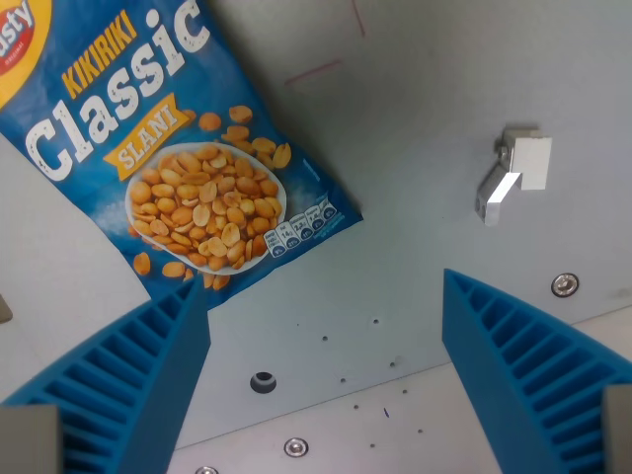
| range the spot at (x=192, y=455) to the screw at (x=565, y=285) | 29.0 cm |
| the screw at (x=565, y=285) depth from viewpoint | 39.0 cm |
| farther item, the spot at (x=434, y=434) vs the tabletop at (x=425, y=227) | the spot at (x=434, y=434) |
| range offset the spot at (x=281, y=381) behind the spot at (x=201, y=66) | 12.1 cm |
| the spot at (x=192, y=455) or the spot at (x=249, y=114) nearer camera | the spot at (x=249, y=114) |
